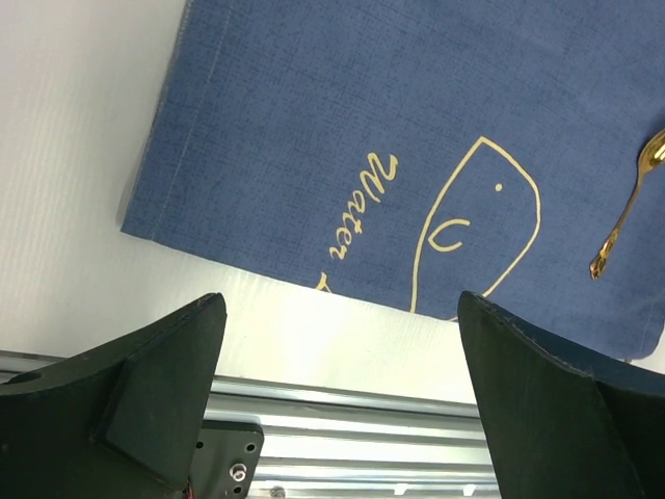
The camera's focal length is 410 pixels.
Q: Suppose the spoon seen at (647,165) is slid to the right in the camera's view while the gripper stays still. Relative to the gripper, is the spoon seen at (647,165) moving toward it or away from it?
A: Away from it
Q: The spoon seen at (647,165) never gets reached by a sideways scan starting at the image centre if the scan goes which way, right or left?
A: Left
